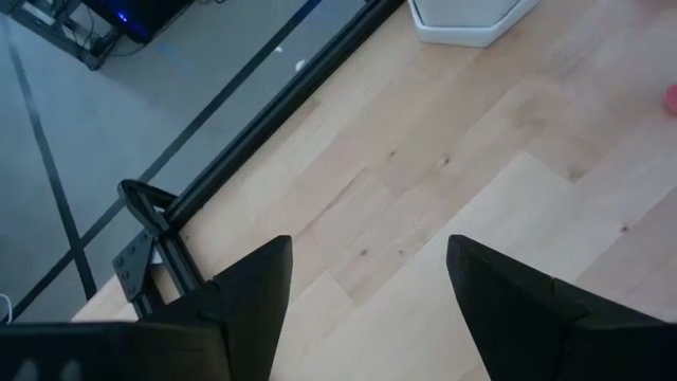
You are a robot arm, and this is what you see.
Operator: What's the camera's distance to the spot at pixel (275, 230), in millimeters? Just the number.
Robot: 353
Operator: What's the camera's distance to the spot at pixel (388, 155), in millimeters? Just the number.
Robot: 332
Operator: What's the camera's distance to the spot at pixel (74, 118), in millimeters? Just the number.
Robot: 2145
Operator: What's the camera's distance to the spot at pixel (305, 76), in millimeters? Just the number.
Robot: 382
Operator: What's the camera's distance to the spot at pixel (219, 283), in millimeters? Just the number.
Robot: 72
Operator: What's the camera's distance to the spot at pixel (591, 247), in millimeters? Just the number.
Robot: 250
